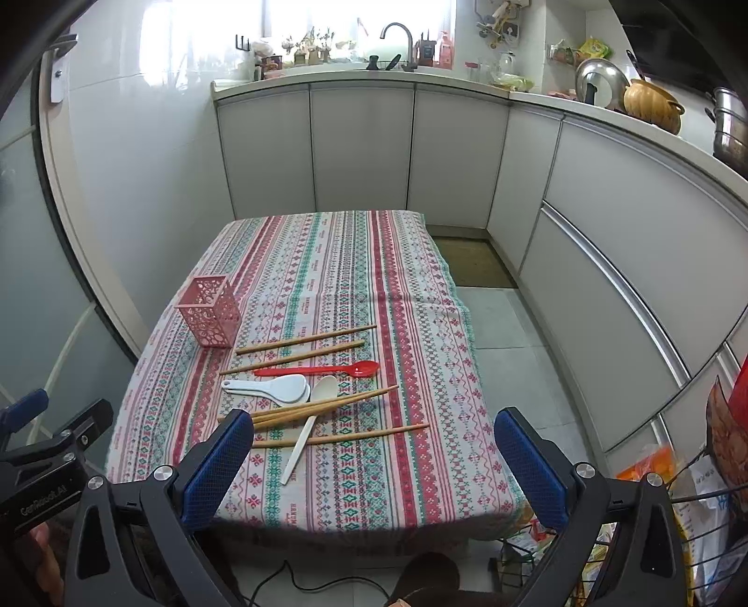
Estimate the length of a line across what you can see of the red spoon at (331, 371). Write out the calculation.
Real span ≈ 18.3 cm
Edges: (260, 376), (379, 368)
Span in the image = sqrt((379 - 260)^2 + (376 - 368)^2) = 119 px
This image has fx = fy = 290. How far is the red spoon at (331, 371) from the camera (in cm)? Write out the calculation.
Distance from the camera = focal length * real span / span in the image = 290 * 18.3 / 119 = 44.6 cm
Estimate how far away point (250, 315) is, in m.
0.503
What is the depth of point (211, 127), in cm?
81.0
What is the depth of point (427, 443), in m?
0.354
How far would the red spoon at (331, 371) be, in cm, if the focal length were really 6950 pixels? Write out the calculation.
Distance from the camera = focal length * real span / span in the image = 6950 * 18.3 / 119 = 1068.8 cm
